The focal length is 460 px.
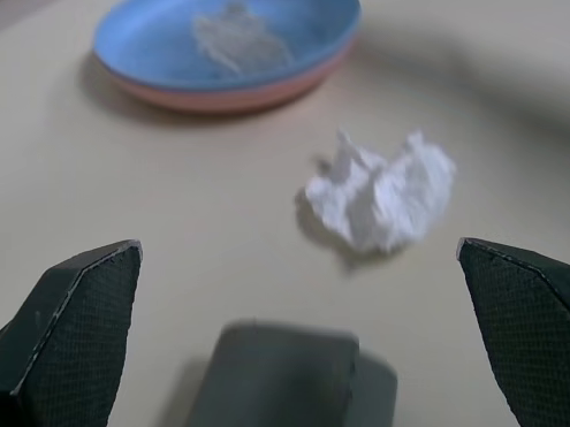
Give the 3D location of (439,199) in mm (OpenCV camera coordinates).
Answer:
(70, -6, 211)

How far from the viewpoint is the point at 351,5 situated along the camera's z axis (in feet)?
1.083

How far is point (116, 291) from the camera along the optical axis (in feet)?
0.277

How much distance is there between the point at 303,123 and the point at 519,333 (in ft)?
0.731

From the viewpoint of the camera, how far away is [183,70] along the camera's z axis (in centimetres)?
32.4

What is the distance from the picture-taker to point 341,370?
0.137 metres

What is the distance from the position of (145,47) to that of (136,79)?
0.086m

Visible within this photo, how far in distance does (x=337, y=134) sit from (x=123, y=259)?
0.186 m

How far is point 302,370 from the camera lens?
0.454 ft

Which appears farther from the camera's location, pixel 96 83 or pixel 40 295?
pixel 96 83

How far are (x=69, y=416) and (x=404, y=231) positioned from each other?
16.2 centimetres

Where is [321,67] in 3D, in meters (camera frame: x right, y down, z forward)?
(0.023, -0.094, 0.294)

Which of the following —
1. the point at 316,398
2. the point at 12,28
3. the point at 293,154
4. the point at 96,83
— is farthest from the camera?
the point at 12,28

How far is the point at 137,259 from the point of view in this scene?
0.096 meters

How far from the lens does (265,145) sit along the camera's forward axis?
27.4 centimetres

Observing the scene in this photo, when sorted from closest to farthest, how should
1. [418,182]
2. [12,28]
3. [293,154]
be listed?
1. [418,182]
2. [293,154]
3. [12,28]

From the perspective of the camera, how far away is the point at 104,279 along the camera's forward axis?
0.079 meters

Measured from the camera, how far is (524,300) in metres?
0.079

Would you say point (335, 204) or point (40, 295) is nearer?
point (40, 295)

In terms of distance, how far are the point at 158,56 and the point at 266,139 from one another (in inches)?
4.99

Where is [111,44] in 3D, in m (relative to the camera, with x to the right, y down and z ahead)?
(-0.130, -0.127, 0.333)

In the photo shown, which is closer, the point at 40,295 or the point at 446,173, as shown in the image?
the point at 40,295

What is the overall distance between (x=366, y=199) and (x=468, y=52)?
195 millimetres
